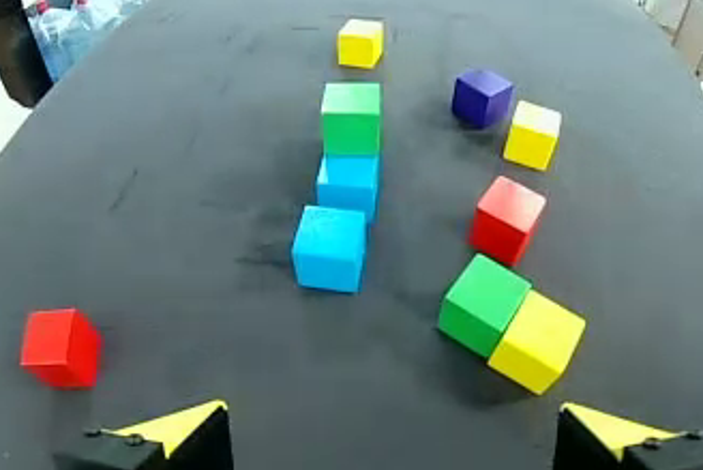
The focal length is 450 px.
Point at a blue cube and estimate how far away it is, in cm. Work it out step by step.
Pixel: (331, 241)
Endpoints: (324, 287), (333, 208)
Span in the image = sqrt((333 - 324)**2 + (287 - 208)**2) = 80 px
Physical span ~ 3.9 cm
Distance = focal length * physical span / span in the image = 450 * 3.9 / 80 = 21.9 cm
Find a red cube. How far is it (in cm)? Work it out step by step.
Pixel: (511, 209)
Endpoints: (476, 207), (532, 234)
Span in the image = sqrt((532 - 476)**2 + (234 - 207)**2) = 62 px
Physical span ~ 3.2 cm
Distance = focal length * physical span / span in the image = 450 * 3.2 / 62 = 23.2 cm
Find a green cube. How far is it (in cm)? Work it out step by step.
Pixel: (483, 301)
Endpoints: (458, 342), (503, 266)
Span in the image = sqrt((503 - 458)**2 + (342 - 266)**2) = 88 px
Physical span ~ 4.1 cm
Distance = focal length * physical span / span in the image = 450 * 4.1 / 88 = 21.0 cm
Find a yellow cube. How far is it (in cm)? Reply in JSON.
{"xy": [539, 342], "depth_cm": 18.3}
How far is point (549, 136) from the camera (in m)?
0.268
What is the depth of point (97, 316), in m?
0.208
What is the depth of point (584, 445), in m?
0.089
